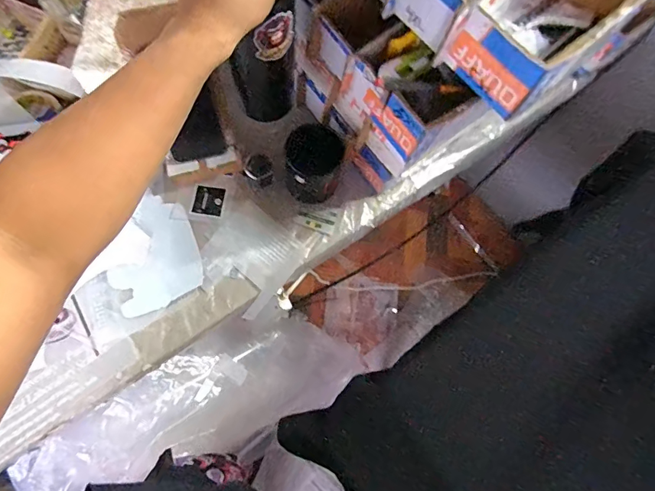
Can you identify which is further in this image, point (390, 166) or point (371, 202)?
point (371, 202)

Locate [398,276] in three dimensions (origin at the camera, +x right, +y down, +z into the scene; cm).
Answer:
(24.0, 10.6, 147.8)

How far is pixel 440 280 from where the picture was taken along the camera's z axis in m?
1.462

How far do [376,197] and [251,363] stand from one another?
1.371 feet

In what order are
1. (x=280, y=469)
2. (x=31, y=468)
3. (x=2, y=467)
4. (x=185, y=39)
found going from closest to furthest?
(x=185, y=39), (x=2, y=467), (x=31, y=468), (x=280, y=469)

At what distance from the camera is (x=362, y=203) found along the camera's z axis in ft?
2.161

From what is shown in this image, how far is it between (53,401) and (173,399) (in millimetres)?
208

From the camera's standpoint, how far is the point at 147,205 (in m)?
0.637

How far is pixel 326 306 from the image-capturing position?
4.552 feet

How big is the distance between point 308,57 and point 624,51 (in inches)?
22.27

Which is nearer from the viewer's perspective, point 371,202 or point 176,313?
point 176,313

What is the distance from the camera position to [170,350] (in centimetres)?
58.5

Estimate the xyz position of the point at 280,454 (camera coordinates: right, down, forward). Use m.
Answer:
(-0.144, 0.631, 1.276)

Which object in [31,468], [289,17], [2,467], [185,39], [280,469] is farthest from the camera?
[280,469]

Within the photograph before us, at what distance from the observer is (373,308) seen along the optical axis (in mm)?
1434

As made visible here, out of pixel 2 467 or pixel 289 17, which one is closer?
pixel 289 17

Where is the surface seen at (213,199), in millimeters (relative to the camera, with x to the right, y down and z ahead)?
(-176, -71, 646)

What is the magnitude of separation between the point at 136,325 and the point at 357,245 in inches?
38.63

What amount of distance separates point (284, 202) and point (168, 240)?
0.606ft

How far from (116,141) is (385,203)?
17.23 inches

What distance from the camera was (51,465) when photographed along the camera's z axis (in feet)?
2.084

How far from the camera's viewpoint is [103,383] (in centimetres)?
55.8

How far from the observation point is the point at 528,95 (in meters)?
0.394
